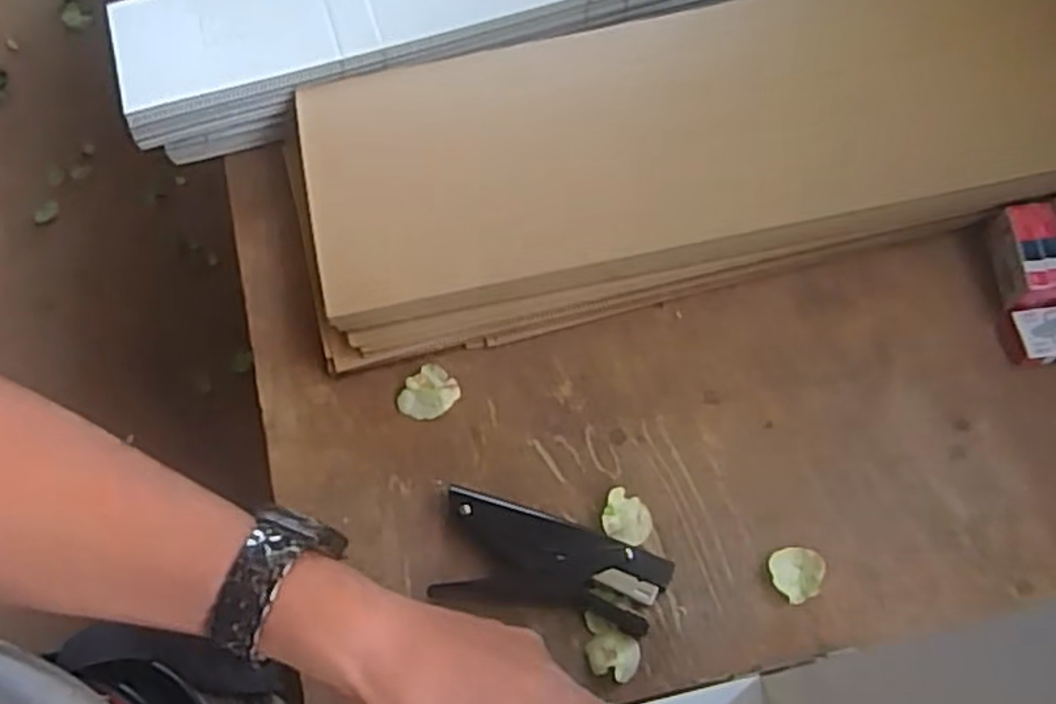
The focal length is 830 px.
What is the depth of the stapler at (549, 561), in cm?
54.5
